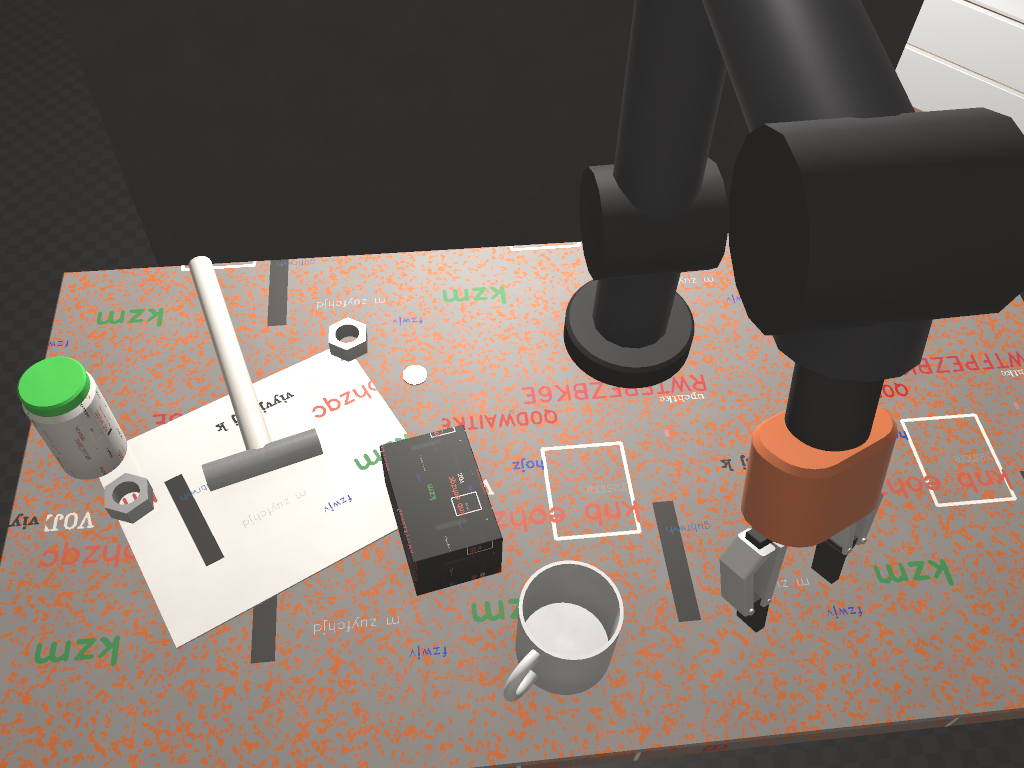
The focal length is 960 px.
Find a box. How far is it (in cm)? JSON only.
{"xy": [441, 509], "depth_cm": 83.2}
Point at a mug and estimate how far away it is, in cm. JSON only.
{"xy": [566, 626], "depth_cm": 84.3}
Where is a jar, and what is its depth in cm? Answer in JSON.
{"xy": [72, 417], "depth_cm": 83.7}
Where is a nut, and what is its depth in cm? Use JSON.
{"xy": [344, 331], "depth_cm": 102.0}
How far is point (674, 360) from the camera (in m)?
0.985
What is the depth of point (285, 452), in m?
0.913
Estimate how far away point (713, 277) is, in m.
1.099
